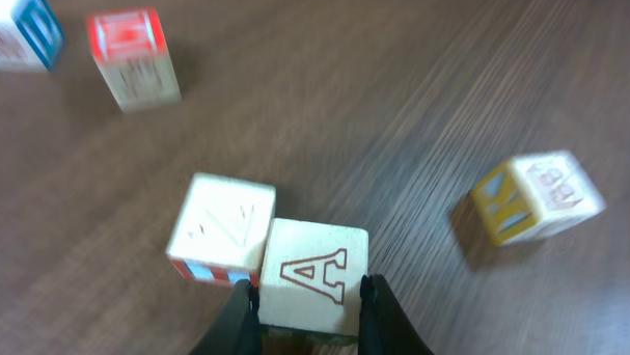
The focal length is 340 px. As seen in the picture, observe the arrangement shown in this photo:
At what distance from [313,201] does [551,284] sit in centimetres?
11.1

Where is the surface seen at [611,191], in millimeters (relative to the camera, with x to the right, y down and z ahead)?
(157, 7, 178)

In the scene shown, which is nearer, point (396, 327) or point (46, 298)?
point (396, 327)

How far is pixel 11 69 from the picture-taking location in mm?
169

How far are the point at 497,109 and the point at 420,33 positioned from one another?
0.07m

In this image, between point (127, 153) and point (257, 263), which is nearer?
point (257, 263)

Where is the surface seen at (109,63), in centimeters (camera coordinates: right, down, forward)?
(-8.9, -4.9, 14.4)

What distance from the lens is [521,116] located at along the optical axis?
0.20m

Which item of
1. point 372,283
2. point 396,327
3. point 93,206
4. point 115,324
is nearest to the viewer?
point 396,327

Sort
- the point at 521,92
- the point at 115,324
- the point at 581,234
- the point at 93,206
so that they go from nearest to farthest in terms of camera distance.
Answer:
the point at 115,324, the point at 93,206, the point at 581,234, the point at 521,92

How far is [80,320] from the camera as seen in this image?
0.388 feet

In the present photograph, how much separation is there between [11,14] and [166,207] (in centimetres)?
11.3

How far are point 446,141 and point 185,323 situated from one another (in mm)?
151

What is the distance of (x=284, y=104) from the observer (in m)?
0.18

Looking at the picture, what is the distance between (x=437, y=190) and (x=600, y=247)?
0.266 feet

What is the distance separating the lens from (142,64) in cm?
14.9

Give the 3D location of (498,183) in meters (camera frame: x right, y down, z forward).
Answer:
(0.081, 0.003, 0.149)

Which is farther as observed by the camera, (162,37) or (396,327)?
(162,37)

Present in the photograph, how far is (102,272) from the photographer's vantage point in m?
0.13

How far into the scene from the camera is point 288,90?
0.608 feet

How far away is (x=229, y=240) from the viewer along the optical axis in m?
0.11

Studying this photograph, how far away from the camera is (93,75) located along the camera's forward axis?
0.572 ft

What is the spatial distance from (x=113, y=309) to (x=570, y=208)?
0.18 meters
